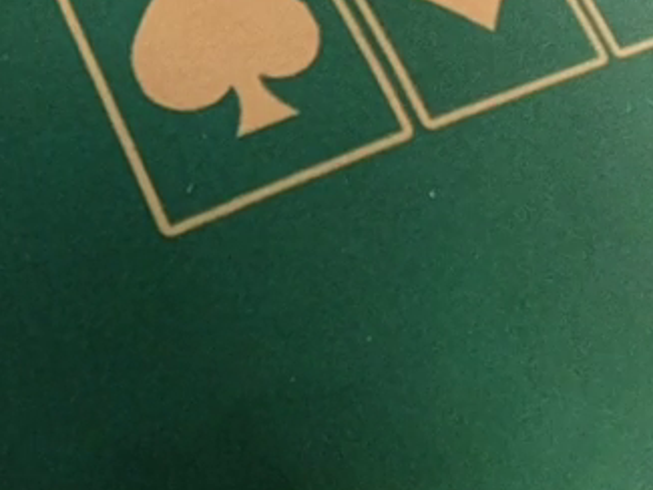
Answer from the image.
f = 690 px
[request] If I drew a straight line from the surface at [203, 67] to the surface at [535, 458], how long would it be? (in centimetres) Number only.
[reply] 8.1
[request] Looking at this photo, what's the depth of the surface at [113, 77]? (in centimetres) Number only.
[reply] 10.0
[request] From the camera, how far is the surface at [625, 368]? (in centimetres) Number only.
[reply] 11.1
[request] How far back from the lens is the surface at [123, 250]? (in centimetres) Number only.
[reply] 9.6
